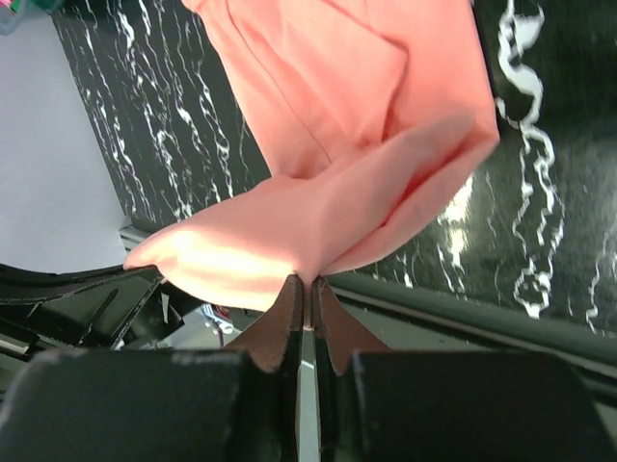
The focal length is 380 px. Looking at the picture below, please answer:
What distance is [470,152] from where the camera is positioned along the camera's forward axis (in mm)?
245

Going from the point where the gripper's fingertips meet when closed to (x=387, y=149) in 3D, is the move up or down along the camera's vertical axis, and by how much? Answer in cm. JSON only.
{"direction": "up", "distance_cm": 7.2}

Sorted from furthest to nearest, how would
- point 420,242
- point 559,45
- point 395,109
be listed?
1. point 420,242
2. point 395,109
3. point 559,45

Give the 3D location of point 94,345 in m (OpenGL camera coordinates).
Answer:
(-0.167, -0.084, -0.287)

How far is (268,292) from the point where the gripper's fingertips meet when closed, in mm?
48

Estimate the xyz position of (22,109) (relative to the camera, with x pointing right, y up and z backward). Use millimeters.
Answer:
(-491, 213, -632)

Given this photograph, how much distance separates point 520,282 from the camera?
284mm

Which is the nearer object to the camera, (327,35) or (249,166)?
(327,35)

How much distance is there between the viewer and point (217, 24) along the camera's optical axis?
363 millimetres

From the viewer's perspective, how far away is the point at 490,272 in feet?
0.97

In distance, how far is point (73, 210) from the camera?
2.373 feet

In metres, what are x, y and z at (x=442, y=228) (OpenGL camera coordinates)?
(0.107, 0.005, -0.308)

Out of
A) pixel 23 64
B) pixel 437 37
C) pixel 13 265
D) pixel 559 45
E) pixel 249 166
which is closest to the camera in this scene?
pixel 559 45

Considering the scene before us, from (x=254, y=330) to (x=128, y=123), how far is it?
23.71 inches

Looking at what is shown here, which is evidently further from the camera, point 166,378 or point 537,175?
point 537,175

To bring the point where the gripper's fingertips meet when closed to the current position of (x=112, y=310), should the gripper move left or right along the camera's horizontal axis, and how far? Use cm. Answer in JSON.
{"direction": "left", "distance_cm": 15.2}

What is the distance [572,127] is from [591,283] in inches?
4.18

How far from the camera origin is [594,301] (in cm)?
25.5

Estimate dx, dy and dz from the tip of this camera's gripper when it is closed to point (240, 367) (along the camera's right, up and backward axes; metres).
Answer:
(-0.006, 0.005, 0.110)

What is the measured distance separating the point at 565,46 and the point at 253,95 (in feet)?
0.82

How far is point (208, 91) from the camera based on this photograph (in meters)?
0.43

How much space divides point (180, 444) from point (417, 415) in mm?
20

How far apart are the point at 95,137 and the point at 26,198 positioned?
16.1cm

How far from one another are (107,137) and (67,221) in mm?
194

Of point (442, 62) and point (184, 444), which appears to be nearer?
point (184, 444)

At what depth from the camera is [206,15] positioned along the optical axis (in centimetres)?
37.1

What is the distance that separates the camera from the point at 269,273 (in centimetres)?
18.2
